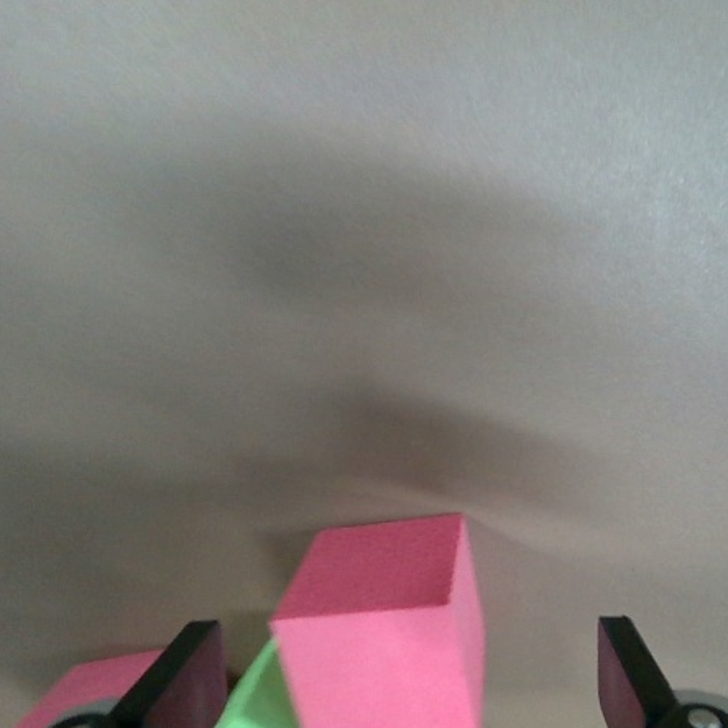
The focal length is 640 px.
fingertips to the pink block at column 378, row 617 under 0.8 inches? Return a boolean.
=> False
